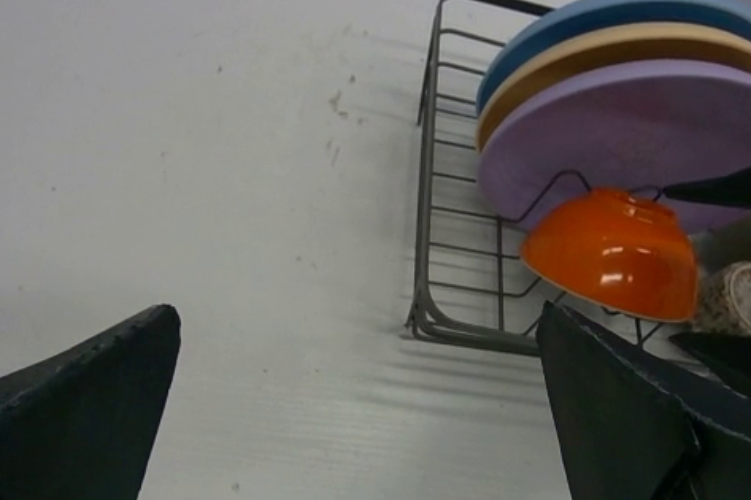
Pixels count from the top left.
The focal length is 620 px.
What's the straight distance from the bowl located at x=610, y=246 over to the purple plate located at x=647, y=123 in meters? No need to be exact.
0.08 m
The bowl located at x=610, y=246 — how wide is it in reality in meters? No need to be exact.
0.10 m
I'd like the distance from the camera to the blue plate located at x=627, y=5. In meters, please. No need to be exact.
0.35 m
